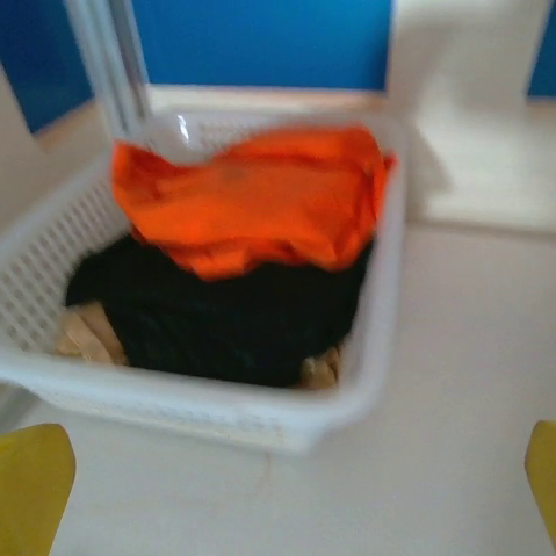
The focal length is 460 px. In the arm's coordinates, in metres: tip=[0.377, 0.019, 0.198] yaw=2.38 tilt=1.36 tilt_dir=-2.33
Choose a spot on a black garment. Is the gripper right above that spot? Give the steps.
Black garment: pixel (221, 312)
Where the gripper would land: below the image
Offset right in the image: about -0.051 m
Offset up in the image: about 0.165 m
Image right, in the arm's axes = (cos(yaw), sin(yaw)) = (cos(2.38), sin(2.38)) = (-0.724, 0.690)
Image up, in the arm's axes = (-sin(yaw), cos(yaw)) = (-0.690, -0.724)
Move = offset right * image right + offset up * image up = -0.051 * (-0.724, 0.690) + 0.165 * (-0.690, -0.724) = (-0.077, -0.155) m
Goal = tip + move = (0.377, 0.019) + (-0.077, -0.155) = (0.300, -0.136) m
Length of the move = sqrt((-0.077)^2 + (-0.155)^2) = 0.173 m
Lined up (within 0.02 m)? 0.173 >= 0.02, so no
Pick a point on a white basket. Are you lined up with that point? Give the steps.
White basket: pixel (151, 399)
Where the gripper would land: below the image
Offset right in the image: about -0.068 m
Offset up in the image: about 0.077 m
Image right, in the arm's axes = (cos(yaw), sin(yaw)) = (cos(2.38), sin(2.38)) = (-0.724, 0.690)
Image up, in the arm's axes = (-sin(yaw), cos(yaw)) = (-0.690, -0.724)
Move = offset right * image right + offset up * image up = -0.068 * (-0.724, 0.690) + 0.077 * (-0.690, -0.724) = (-0.004, -0.103) m
Goal = tip + move = (0.377, 0.019) + (-0.004, -0.103) = (0.373, -0.084) m
Length of the move = sqrt((-0.004)^2 + (-0.103)^2) = 0.103 m
Lined up (within 0.02 m)? 0.103 >= 0.02, so no
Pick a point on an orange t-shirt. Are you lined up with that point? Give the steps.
Orange t-shirt: pixel (255, 196)
Where the gripper would land: below the image
Offset right in the image: about -0.029 m
Offset up in the image: about 0.235 m
Image right, in the arm's axes = (cos(yaw), sin(yaw)) = (cos(2.38), sin(2.38)) = (-0.724, 0.690)
Image up, in the arm's axes = (-sin(yaw), cos(yaw)) = (-0.690, -0.724)
Move = offset right * image right + offset up * image up = -0.029 * (-0.724, 0.690) + 0.235 * (-0.690, -0.724) = (-0.141, -0.190) m
Goal = tip + move = (0.377, 0.019) + (-0.141, -0.190) = (0.236, -0.171) m
Length of the move = sqrt((-0.141)^2 + (-0.190)^2) = 0.237 m
Lined up (within 0.02 m)? 0.237 >= 0.02, so no
